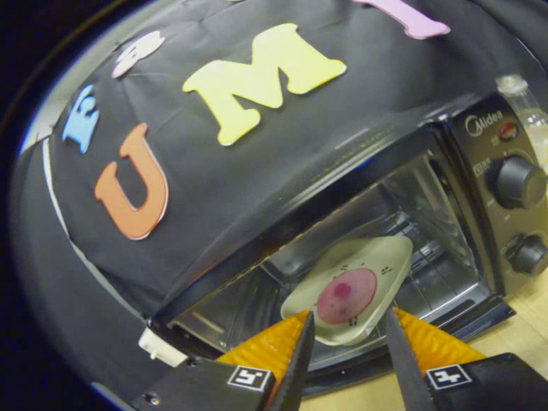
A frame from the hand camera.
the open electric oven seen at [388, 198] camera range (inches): 13.8
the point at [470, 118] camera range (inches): 3.1
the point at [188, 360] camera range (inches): 2.8
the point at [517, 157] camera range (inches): 2.8
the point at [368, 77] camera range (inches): 18.5
